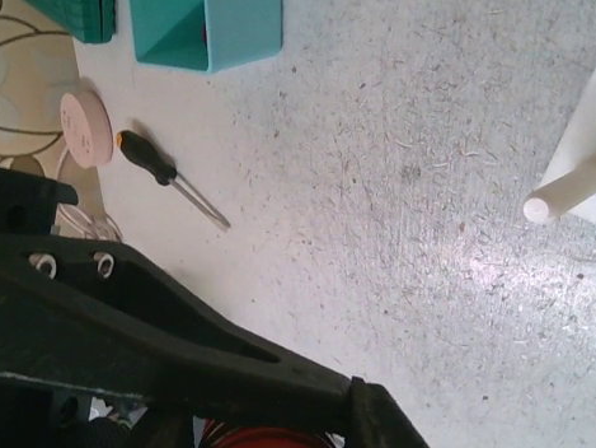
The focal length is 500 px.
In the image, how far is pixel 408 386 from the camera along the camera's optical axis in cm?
38.1

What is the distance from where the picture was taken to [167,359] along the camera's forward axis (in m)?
0.077

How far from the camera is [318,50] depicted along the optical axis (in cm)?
35.1

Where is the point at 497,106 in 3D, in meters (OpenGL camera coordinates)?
(0.106, 0.063, -0.276)

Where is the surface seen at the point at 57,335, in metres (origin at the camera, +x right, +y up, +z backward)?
(-0.037, -0.017, -0.072)

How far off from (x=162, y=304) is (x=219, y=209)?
0.383m

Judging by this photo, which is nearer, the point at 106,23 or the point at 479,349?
the point at 479,349

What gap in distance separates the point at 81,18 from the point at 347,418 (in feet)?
1.824

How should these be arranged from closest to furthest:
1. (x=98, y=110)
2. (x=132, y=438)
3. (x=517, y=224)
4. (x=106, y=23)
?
(x=132, y=438)
(x=517, y=224)
(x=106, y=23)
(x=98, y=110)

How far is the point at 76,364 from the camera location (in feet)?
0.240

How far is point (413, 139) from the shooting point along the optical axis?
12.54 inches

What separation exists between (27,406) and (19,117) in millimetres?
713

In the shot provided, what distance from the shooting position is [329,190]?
0.383 metres

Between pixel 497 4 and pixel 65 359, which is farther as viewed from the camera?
pixel 497 4

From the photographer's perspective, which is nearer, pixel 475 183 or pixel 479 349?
pixel 475 183

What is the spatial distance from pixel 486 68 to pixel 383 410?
0.242 metres

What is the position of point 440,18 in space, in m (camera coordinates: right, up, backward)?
(0.078, 0.114, -0.284)

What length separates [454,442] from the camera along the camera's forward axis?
0.364 meters

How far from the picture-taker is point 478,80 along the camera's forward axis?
279mm

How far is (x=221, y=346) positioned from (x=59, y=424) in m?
0.052

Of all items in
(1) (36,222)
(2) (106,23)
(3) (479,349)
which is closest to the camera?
(1) (36,222)

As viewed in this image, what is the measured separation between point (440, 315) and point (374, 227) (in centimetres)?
7.5

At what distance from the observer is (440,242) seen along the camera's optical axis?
326mm
